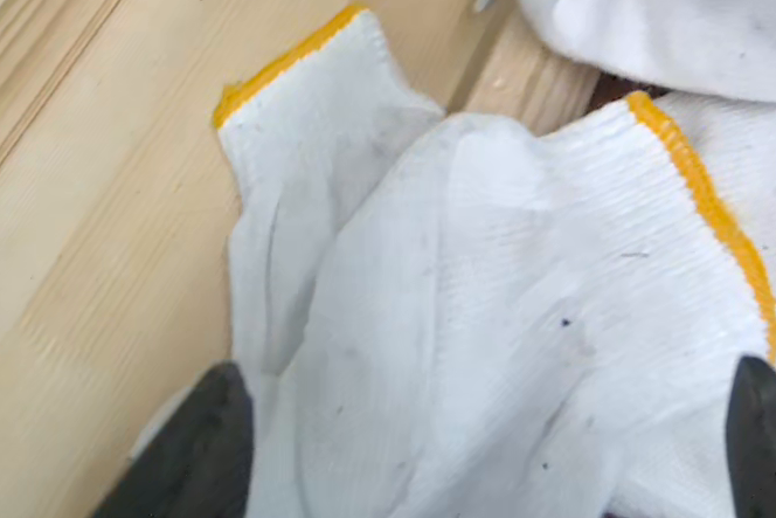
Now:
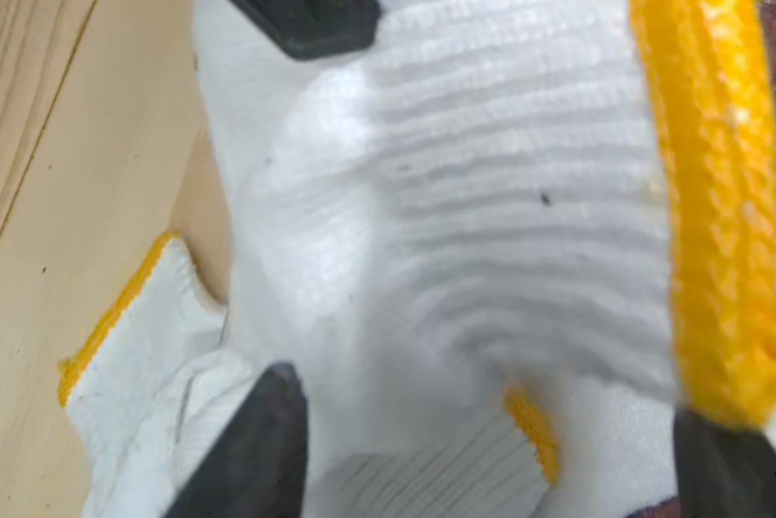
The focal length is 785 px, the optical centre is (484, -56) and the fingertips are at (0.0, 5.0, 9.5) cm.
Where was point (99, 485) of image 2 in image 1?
[256, 213]
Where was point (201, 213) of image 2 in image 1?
out of view
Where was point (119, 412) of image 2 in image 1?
[283, 152]
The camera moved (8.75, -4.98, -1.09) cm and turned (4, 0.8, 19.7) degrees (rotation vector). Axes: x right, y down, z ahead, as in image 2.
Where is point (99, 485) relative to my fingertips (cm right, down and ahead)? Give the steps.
Same point in image 1: (256, 213)
Lens distortion: small
Corrected for the turn = (256, 213) rotated by (-4, -0.8, -19.7) degrees = (354, 342)
Parallax in x = 354 - 99 = 255 px
Pixels from centre = 354 - 484 = -130 px
Depth = (focal length * move right - pixels from centre * move ahead) / parallax = (785 * 8.75 - (-130) * (-1.09)) / 255 = (6868.75 - 141.7) / 255 = 6727.05 / 255 = 26.4 cm
Right of the camera ≈ -13.0 cm
Down from the camera ≈ 17.1 cm
Offset = (right, down, depth) - fingertips = (-13.0, 17.1, 26.4) - (0.0, 5.0, 9.5) = (-13.0, 12.1, 16.9) cm
Between the fingers? no
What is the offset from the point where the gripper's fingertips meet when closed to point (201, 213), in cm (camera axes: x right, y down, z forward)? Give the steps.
Same point in image 1: out of view, so can't triangulate
Depth by eye ≈ 32.5 cm
Right of the camera ≈ -11.7 cm
Down from the camera ≈ 10.4 cm
Offset = (right, down, depth) - fingertips = (-11.7, 10.4, 32.5) - (0.0, 5.0, 9.5) = (-11.7, 5.4, 23.0) cm
Between the fingers? no
